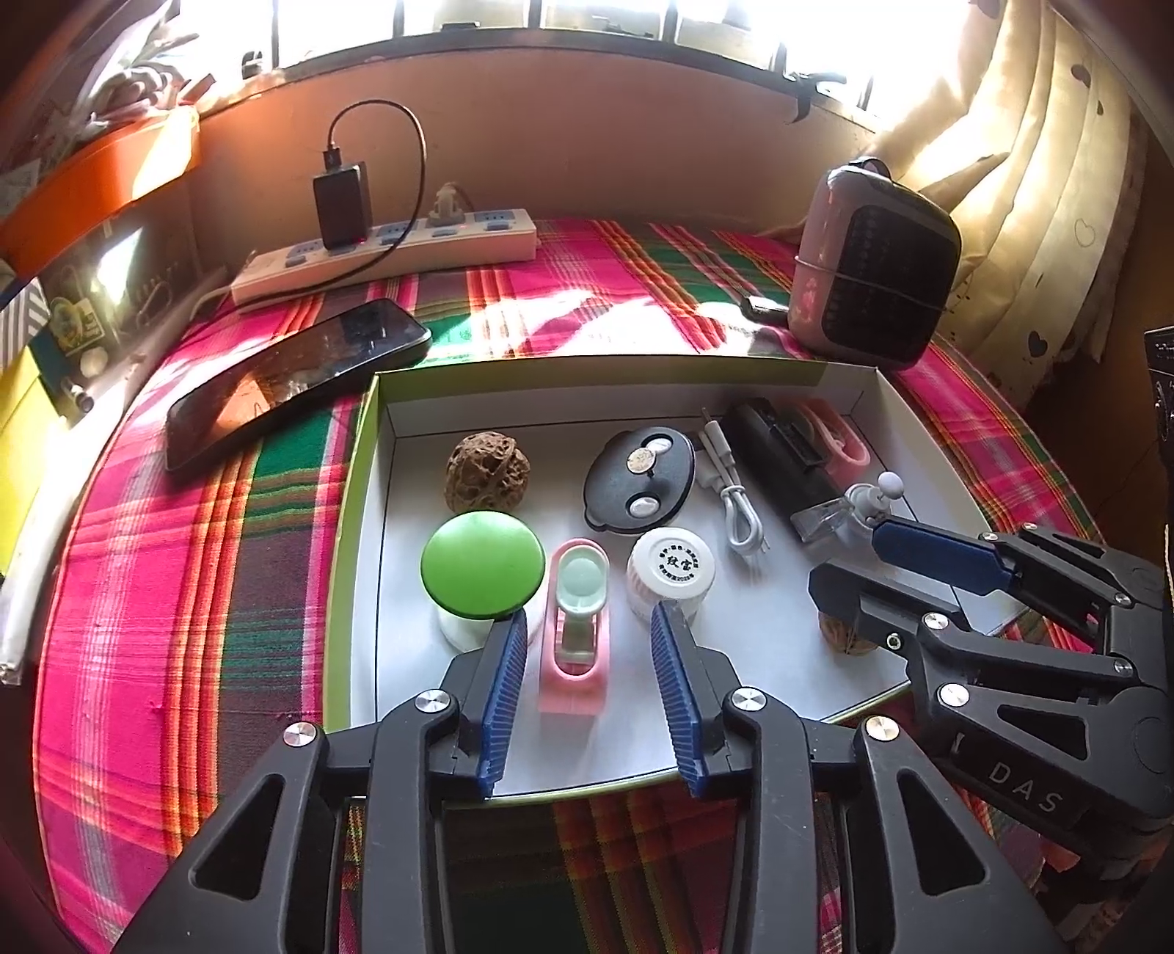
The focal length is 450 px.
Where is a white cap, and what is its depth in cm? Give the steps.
Position in the image: (670, 564)
Edges: (626, 573), (715, 573)
Span in the image = 715 − 626 = 89 px
Actual span ≈ 2.7 cm
Distance from the camera = focal length × actual span ÷ span in the image = 450 × 2.7 ÷ 89 = 13.7 cm
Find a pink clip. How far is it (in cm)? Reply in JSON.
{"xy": [572, 684], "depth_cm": 10.7}
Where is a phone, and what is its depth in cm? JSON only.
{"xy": [332, 359], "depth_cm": 20.2}
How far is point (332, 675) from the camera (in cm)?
8.7
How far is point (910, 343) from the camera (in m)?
0.238
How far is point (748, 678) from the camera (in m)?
0.131
